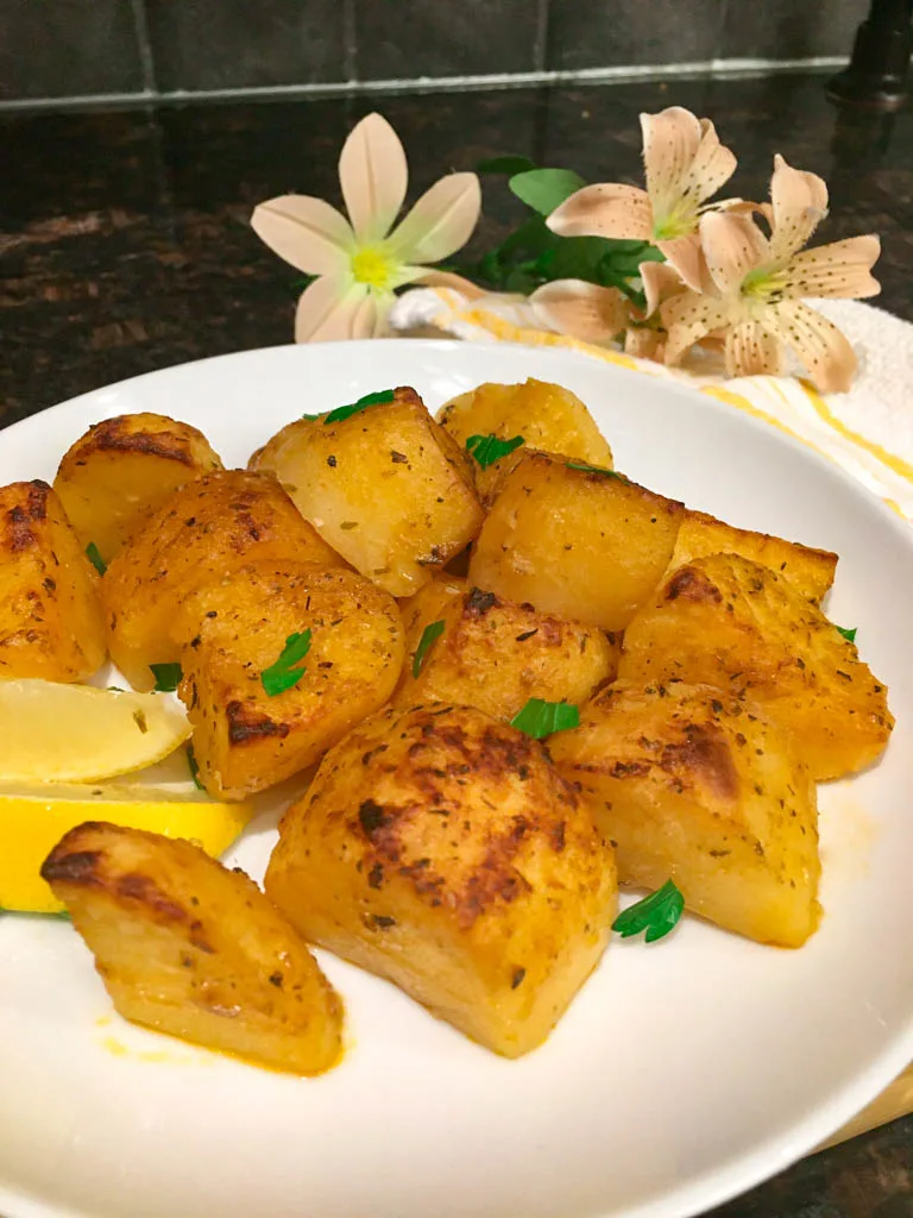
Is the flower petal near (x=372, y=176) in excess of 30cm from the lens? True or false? True
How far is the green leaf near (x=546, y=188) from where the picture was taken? 54.2cm
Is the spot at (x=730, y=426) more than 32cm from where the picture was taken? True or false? True
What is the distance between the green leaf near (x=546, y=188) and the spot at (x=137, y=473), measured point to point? 18.6cm
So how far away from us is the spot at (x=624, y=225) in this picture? 51.0cm
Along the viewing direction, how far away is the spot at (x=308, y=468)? 41.3cm
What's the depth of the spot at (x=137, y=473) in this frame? 41.9cm
